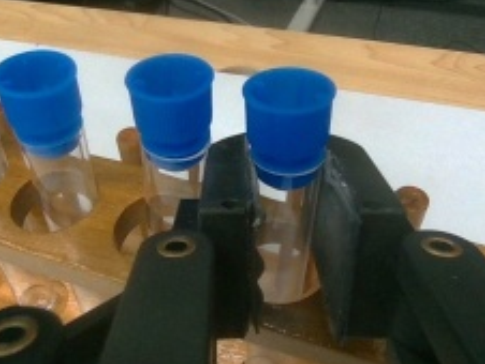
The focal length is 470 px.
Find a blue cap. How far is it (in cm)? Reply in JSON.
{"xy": [288, 93], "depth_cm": 7.2}
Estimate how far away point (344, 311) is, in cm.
7.5
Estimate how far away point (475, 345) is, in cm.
5.1
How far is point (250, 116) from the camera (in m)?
0.069
